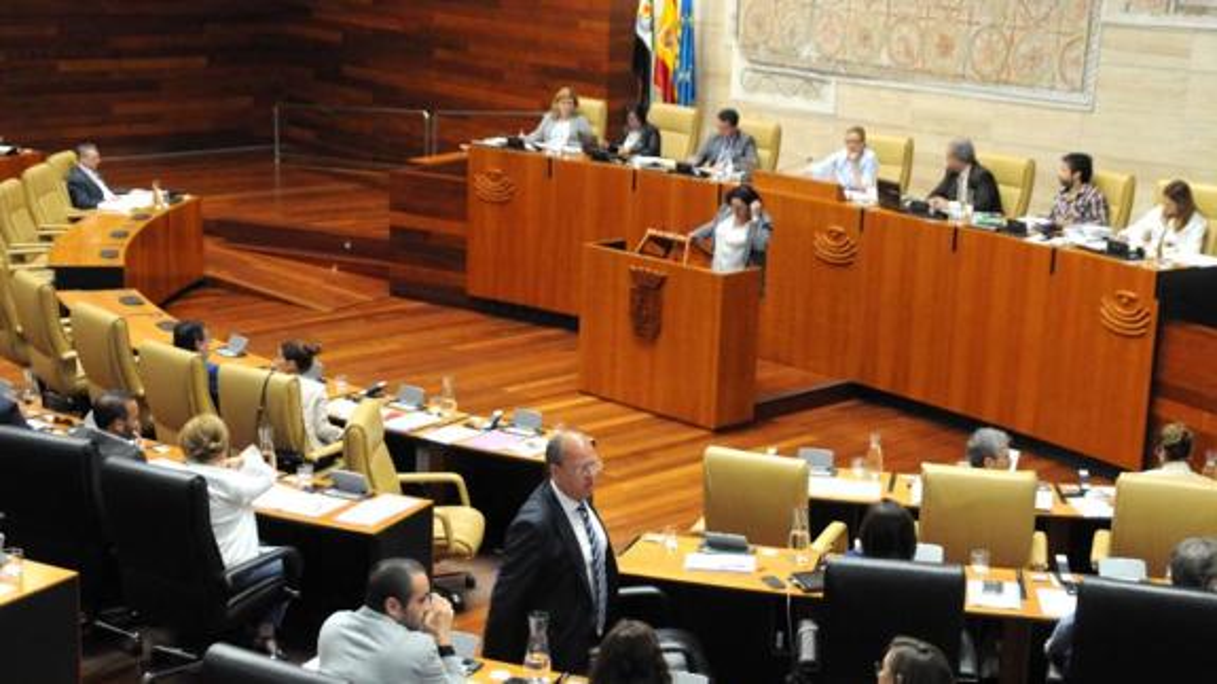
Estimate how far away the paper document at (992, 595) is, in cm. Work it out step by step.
Edge pixels: (967, 593), (1021, 596)
Real span ≈ 19.5 cm
Span in the image = √((1021 − 967)² + (596 − 593)²) = 54 px
Focal length ≈ 1780 px
Distance from the camera = focal length × real span / span in the image = 1780 × 19.5 / 54 = 642.8 cm
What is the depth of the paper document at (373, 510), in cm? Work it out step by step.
Edge pixels: (340, 523), (413, 497)
Real span ≈ 31.1 cm
Span in the image = √((413 − 340)² + (523 − 497)²) = 77 px
Distance from the camera = focal length × real span / span in the image = 1780 × 31.1 / 77 = 718.9 cm
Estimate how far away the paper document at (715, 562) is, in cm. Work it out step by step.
Edge pixels: (684, 560), (757, 564)
Real span ≈ 27.5 cm
Span in the image = √((757 − 684)² + (564 − 560)²) = 73 px
Distance from the camera = focal length × real span / span in the image = 1780 × 27.5 / 73 = 670.5 cm
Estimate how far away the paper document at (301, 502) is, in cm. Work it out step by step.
Edge pixels: (259, 497), (345, 506)
Real span ≈ 35.1 cm
Span in the image = √((345 − 259)² + (506 − 497)²) = 86 px
Distance from the camera = focal length × real span / span in the image = 1780 × 35.1 / 86 = 726.5 cm
